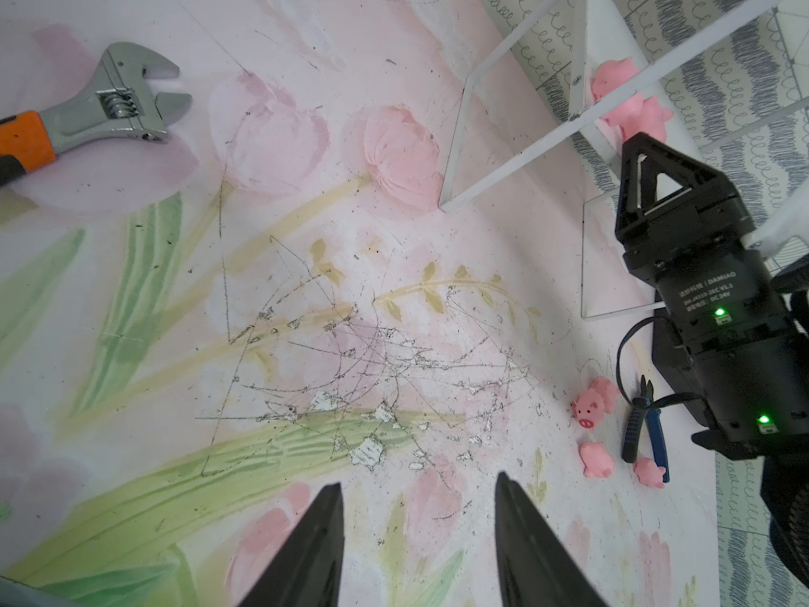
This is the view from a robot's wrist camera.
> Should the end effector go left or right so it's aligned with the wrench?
Left.
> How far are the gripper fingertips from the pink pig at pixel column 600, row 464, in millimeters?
Roughly 417 mm.
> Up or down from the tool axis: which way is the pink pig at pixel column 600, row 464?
Down.
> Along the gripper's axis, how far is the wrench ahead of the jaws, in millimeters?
Roughly 182 mm.
